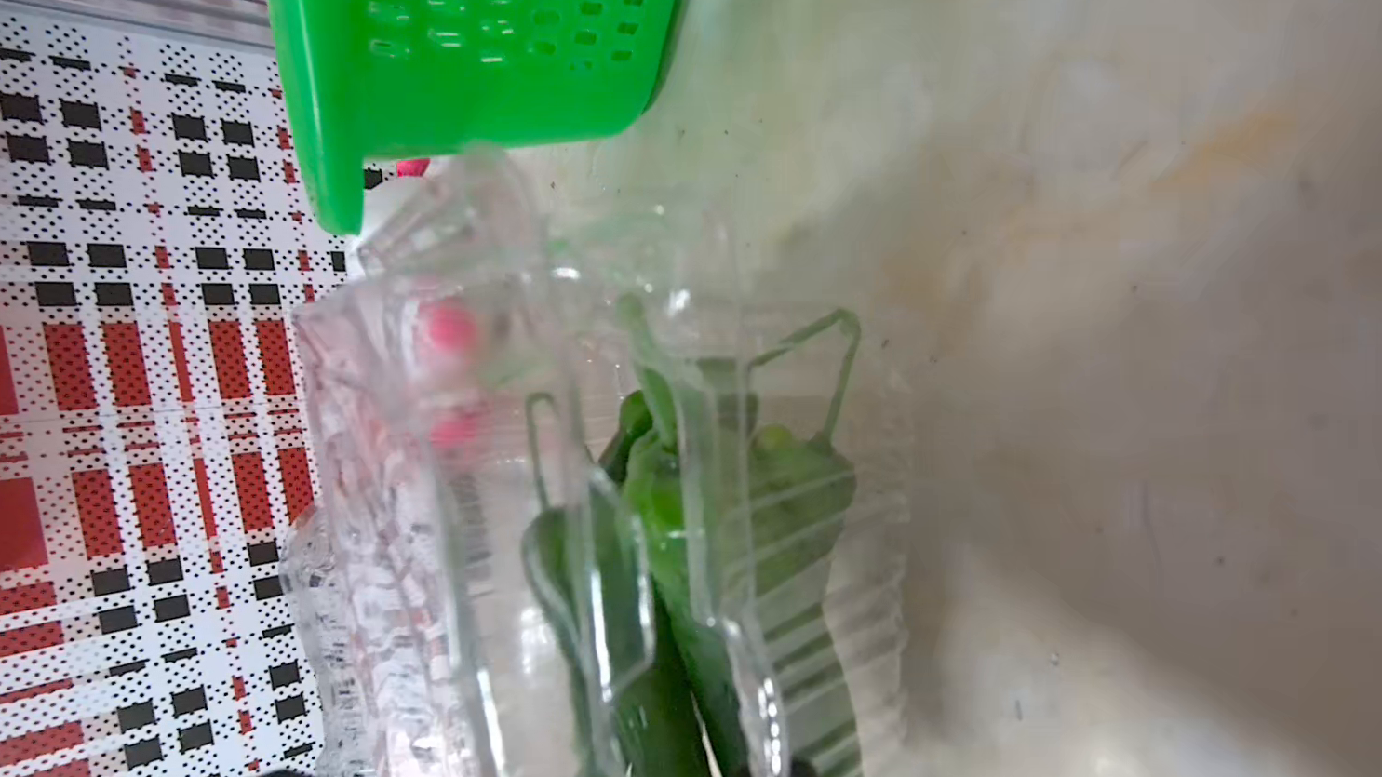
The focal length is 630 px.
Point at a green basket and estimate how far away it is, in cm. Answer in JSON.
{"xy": [455, 27], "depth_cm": 15.2}
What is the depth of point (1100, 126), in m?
0.097
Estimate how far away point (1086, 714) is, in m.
0.114
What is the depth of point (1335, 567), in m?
0.082
